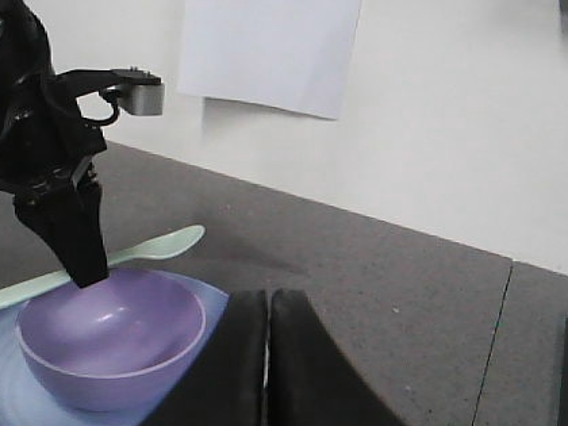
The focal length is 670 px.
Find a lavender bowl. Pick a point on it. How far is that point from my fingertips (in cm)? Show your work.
Where the fingertips would meet: at (274, 338), depth ≈ 12.0 cm
Lavender bowl: at (107, 345), depth ≈ 54.9 cm
Forward = object depth - fingertip depth = 54.9 - 12.0 = 42.9 cm
Right of the fingertips ≈ -13.7 cm
Down from the fingertips ≈ 11.3 cm
Total distance = sqrt(forward^2 + right^2 + down^2) = sqrt(42.9^2 + (-13.7)^2 + 11.3^2) = 46.4 cm
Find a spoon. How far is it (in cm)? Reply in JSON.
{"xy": [168, 246], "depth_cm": 54.8}
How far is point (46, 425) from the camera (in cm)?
46.1
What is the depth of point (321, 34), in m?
0.79
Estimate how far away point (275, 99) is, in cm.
83.9
